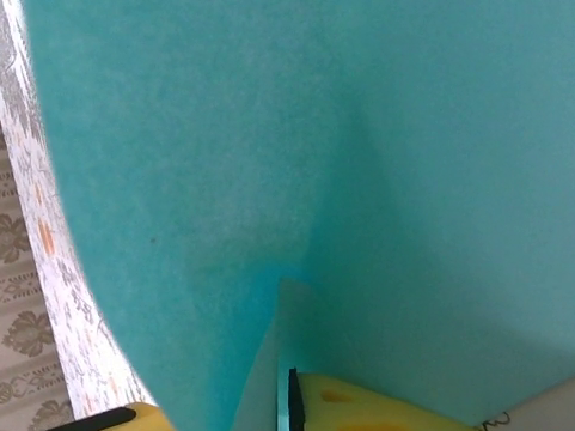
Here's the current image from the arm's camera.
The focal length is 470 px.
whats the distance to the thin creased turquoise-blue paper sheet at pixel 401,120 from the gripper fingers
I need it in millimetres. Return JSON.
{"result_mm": 59}
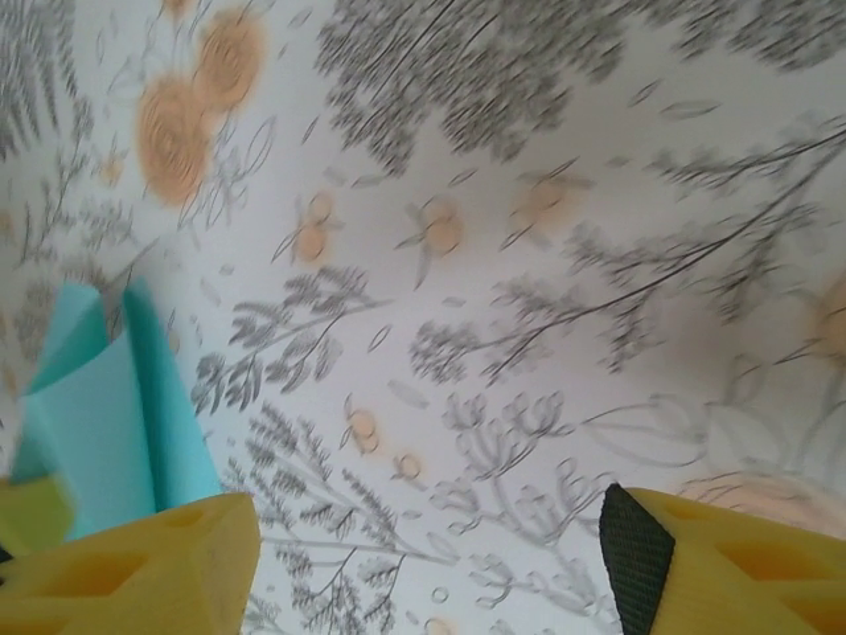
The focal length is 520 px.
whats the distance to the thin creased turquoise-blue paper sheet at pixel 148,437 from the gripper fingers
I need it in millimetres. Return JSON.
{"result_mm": 189}
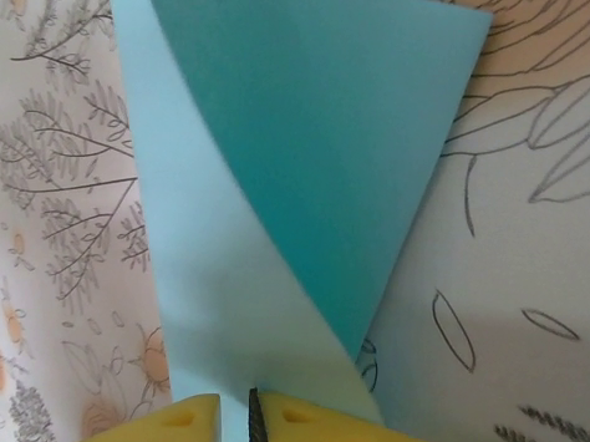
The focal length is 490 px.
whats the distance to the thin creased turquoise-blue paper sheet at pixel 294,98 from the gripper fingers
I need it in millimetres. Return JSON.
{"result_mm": 59}
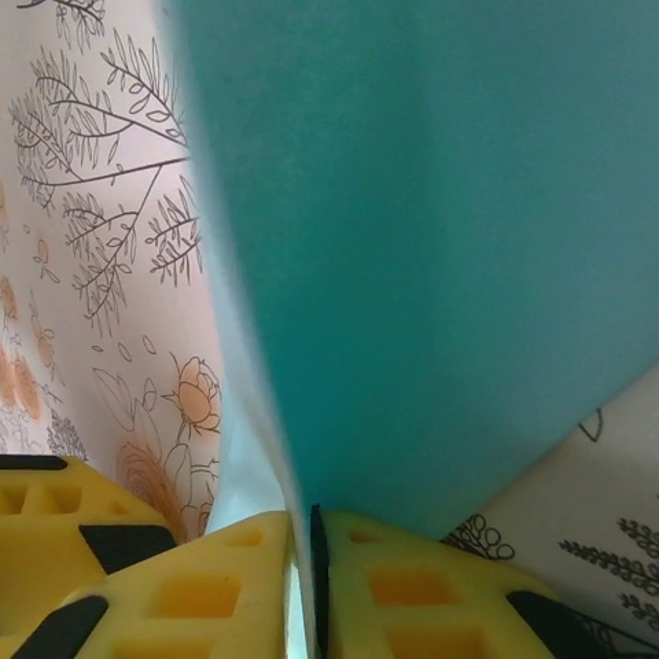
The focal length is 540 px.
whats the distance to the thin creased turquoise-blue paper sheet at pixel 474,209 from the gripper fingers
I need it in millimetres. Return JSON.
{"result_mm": 62}
